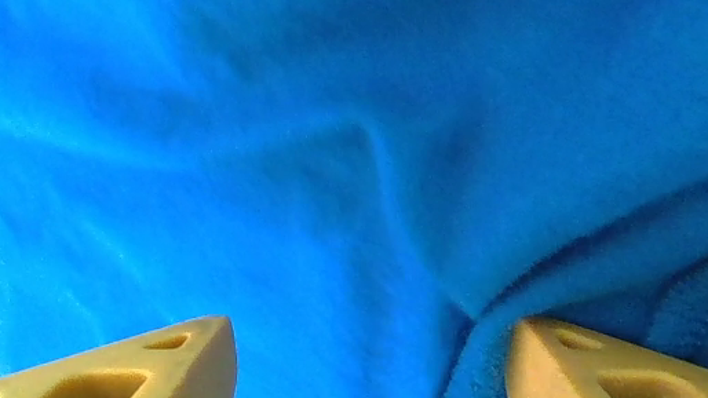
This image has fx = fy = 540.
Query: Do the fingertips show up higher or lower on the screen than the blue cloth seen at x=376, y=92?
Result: lower
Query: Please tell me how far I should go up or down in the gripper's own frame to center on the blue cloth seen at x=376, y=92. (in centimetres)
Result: up by 3.6 cm
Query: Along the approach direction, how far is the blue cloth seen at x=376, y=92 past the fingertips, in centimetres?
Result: 2.5 cm
